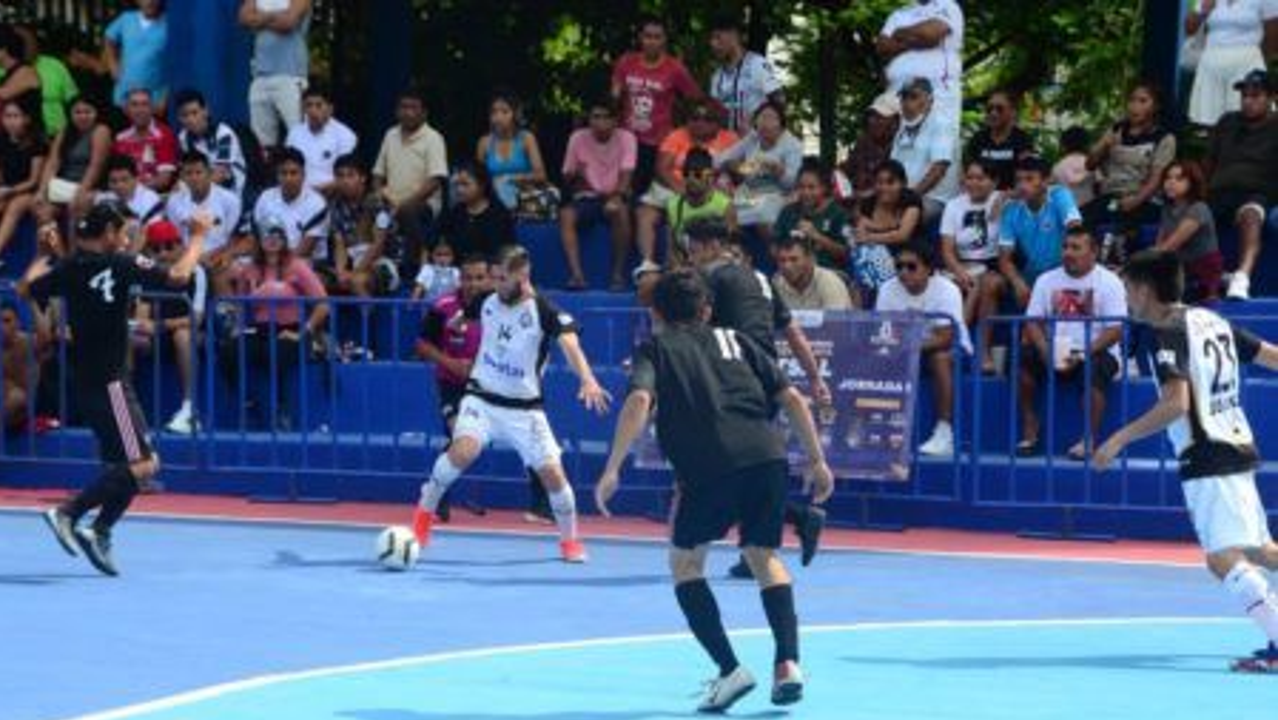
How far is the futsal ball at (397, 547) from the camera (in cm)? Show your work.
Opposite edges: (374, 548), (420, 548)
Actual size ≈ 25.1 cm
Size in pixels = 420 - 374 = 46 px
Focal length ≈ 2930 px
Distance from the camera = focal length * actual size / size in pixels = 2930 * 25.1 / 46 = 1598.8 cm
